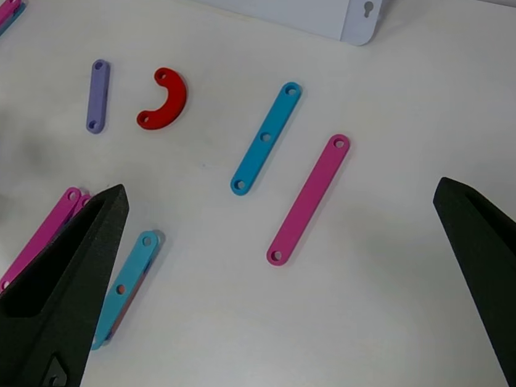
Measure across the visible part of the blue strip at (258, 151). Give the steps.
Physical span ≈ 12.0 cm
Endpoints: (236, 194), (295, 83)
Span in the image = sqrt((295 - 236)^2 + (194 - 83)^2) = 126 px
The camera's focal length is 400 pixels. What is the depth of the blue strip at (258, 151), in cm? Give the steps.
Depth = focal length * physical span / span in the image = 400 * 12.0 / 126 = 38.1 cm
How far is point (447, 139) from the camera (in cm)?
33.8
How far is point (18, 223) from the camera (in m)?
0.432
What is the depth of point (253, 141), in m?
0.376
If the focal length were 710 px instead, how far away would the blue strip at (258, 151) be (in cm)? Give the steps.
Depth = focal length * physical span / span in the image = 710 * 12.0 / 126 = 67.6 cm
